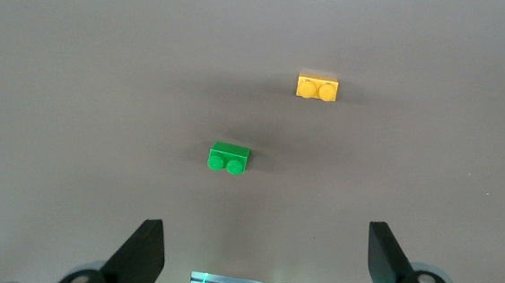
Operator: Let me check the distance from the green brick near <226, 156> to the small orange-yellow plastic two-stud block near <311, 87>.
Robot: 18.6 cm
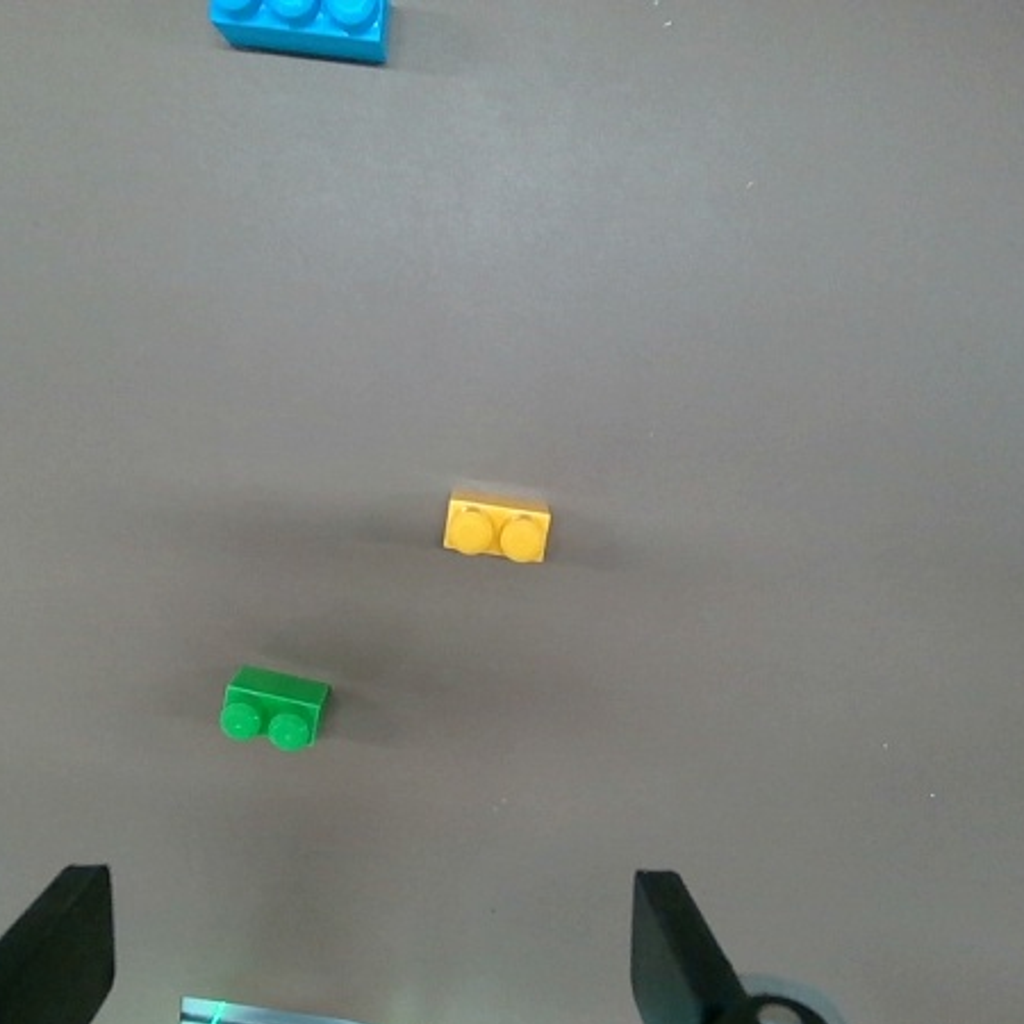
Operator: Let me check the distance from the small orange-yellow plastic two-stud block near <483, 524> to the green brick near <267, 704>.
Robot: 18.8 cm
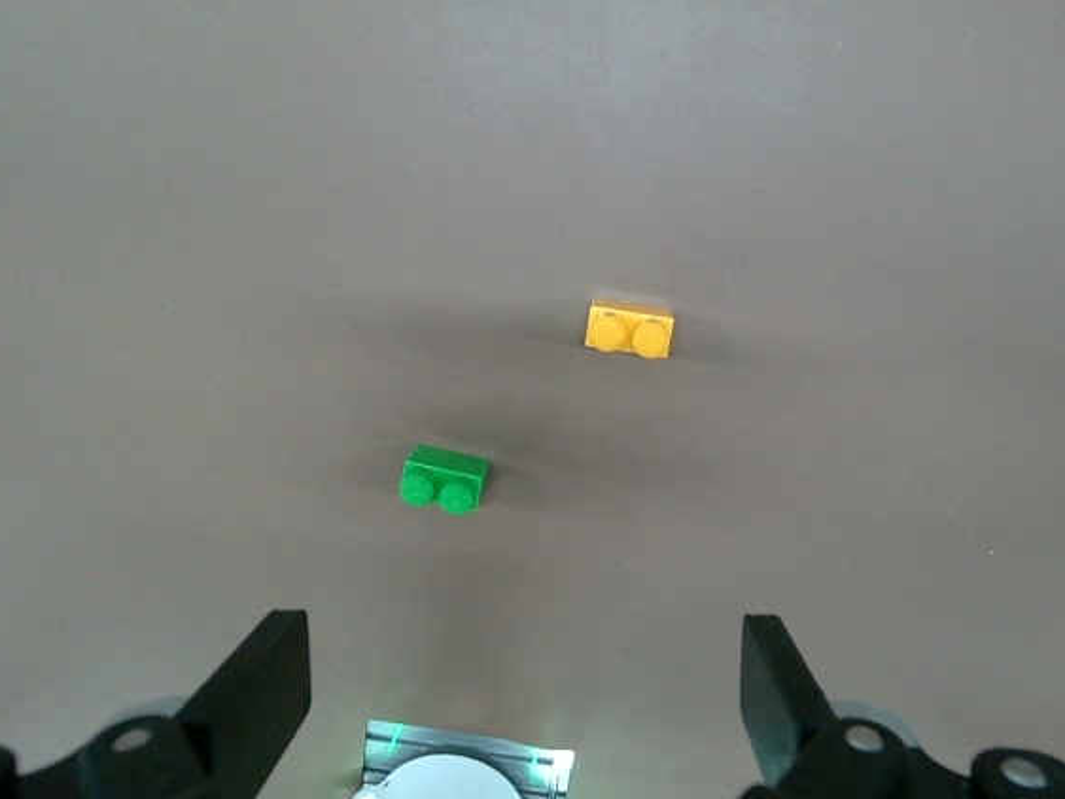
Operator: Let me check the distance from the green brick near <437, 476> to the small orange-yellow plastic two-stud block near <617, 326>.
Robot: 18.8 cm
